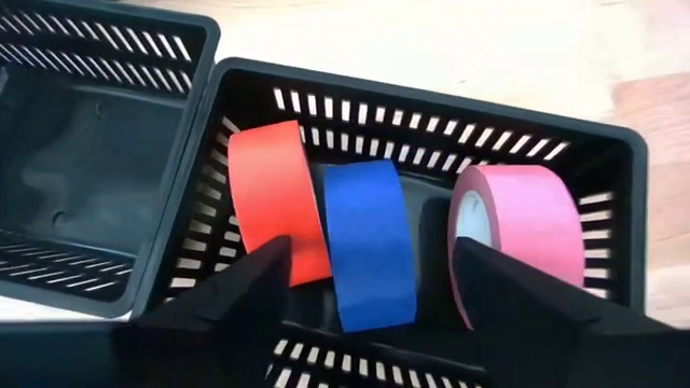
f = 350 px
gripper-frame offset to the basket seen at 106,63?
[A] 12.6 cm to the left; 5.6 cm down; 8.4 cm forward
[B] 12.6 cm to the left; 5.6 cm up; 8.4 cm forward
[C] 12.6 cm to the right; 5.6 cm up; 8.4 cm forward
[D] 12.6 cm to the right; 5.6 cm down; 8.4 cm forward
B
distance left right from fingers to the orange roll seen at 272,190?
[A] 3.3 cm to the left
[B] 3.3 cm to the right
A
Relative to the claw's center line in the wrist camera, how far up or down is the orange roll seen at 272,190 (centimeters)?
1.8 cm up
